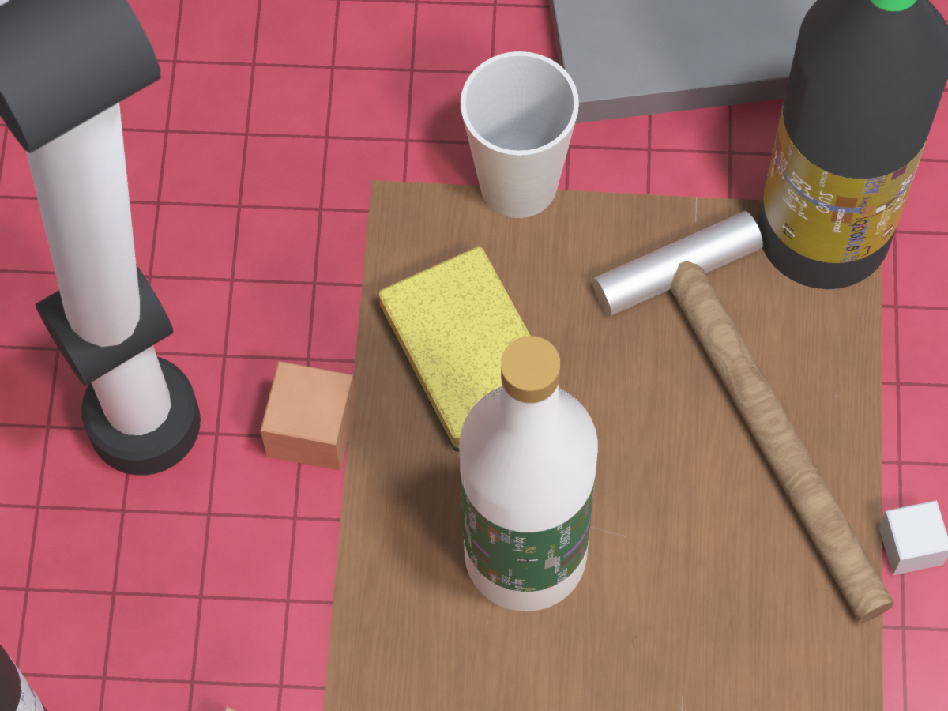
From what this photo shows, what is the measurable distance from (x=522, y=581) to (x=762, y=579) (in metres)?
0.16

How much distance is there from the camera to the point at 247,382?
1512mm

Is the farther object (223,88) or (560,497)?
(223,88)

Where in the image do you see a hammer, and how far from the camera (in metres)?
(750, 389), 1.477 metres

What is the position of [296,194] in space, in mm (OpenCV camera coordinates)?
(-118, -107, 1564)

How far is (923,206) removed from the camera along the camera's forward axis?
155.5 centimetres

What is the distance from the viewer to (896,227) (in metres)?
1.51

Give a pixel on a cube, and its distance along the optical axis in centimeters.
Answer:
[914, 537], 143.0 centimeters

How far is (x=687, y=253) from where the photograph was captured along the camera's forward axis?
151.4 cm

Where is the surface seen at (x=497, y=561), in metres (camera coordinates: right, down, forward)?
(0.014, 0.120, 1.371)

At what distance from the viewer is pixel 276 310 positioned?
1531 millimetres

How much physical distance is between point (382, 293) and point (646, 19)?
265mm

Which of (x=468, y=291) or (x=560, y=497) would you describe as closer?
(x=560, y=497)

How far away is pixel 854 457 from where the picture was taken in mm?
1485

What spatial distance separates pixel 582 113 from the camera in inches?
61.82

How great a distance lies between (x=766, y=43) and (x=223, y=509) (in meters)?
0.47

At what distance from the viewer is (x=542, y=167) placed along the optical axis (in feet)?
4.85

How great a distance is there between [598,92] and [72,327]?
42.4 cm

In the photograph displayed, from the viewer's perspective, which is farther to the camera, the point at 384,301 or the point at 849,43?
the point at 384,301
